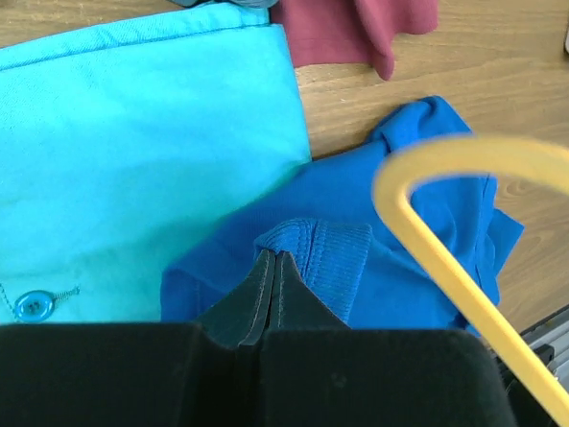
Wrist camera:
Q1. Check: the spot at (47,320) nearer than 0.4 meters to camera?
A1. yep

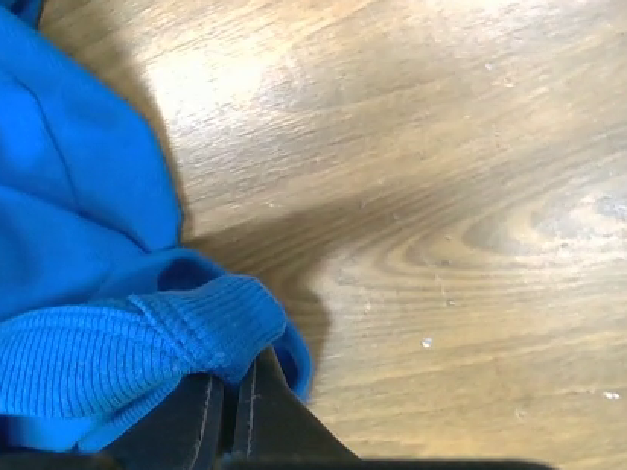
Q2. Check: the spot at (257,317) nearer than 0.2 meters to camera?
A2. yep

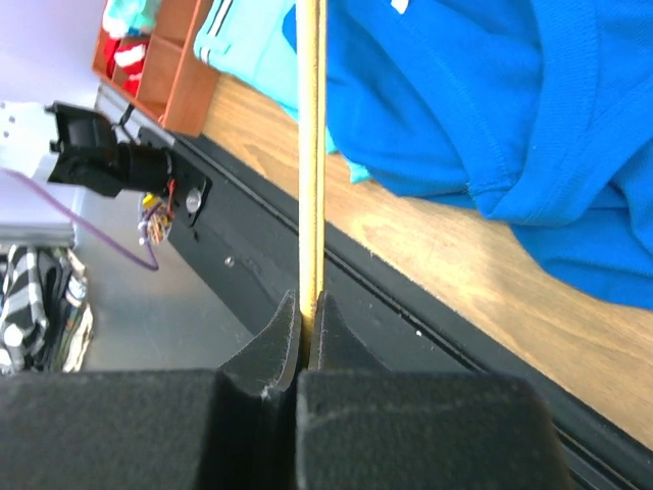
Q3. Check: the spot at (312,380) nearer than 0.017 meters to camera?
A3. nope

